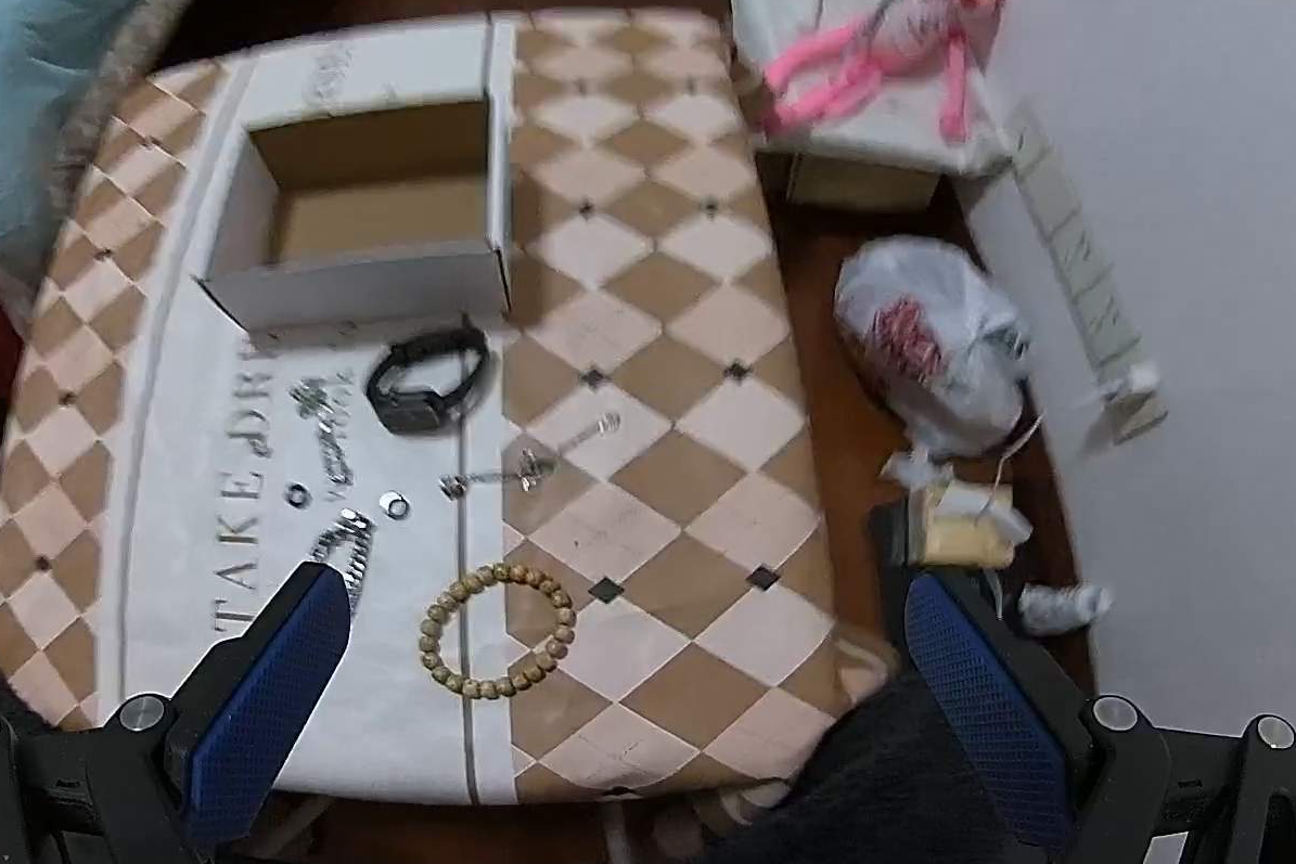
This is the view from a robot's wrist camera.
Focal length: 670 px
Dragging the pink plush toy to the right in the image: away from the centre or toward the centre?
A. toward the centre
B. away from the centre
=> B
If a cloth were dragged sideways across the view toward the right, which would be the final one it met, the pink plush toy or the power strip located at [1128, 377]?
A. the power strip
B. the pink plush toy
=> A
Is it true or false that the power strip lies on the side of the black smartwatch opposite the right?
A. true
B. false
=> B
Would a student be correct in claiming the camera is closer to the black smartwatch than to the power strip?
A. yes
B. no
=> A
Suppose a depth sensor read the black smartwatch as exactly as far away as the pink plush toy, and the reading for the pink plush toy was accurate. Was the reading for the black smartwatch too high or too low?
A. too low
B. too high
=> B
To centre the white cardboard box located at [369, 157] in view, should the wrist camera pan left or right?
A. left
B. right
=> A
